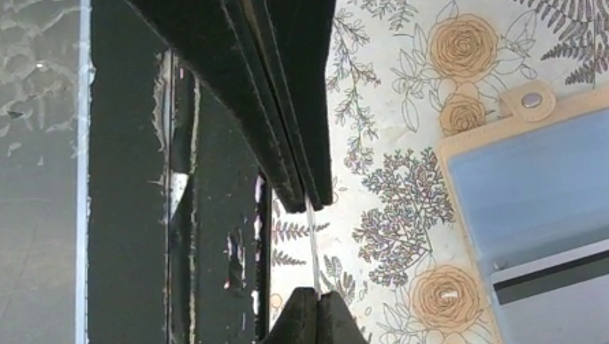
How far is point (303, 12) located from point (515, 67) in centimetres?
27.8

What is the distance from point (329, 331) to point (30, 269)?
0.36 m

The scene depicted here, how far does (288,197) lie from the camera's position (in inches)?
5.20

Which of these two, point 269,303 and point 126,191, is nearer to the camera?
point 269,303

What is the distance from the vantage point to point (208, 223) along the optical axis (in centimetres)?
38.0

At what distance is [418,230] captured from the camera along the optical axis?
34.9 centimetres

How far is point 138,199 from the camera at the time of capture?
0.39m

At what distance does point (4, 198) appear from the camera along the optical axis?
0.41 meters

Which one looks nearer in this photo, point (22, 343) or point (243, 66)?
point (243, 66)

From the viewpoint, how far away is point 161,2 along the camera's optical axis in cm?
9.0

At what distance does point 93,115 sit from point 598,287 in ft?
1.08

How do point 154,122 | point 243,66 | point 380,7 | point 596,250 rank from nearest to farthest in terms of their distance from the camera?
point 243,66, point 596,250, point 380,7, point 154,122

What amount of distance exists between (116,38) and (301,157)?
316 mm

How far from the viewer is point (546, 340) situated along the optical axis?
0.32 meters

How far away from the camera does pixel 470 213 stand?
13.22 inches

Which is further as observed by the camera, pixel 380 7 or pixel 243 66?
pixel 380 7

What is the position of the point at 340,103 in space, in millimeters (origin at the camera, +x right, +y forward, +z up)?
(22, 367, 41)

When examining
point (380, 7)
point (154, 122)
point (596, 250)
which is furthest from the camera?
point (154, 122)

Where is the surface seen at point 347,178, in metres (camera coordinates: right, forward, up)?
(0.027, 0.362, -0.004)

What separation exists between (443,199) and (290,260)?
0.329ft

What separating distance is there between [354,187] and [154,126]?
0.14m

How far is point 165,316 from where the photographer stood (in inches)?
14.92

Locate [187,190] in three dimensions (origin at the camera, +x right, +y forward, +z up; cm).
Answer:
(-7.5, 38.4, -1.3)
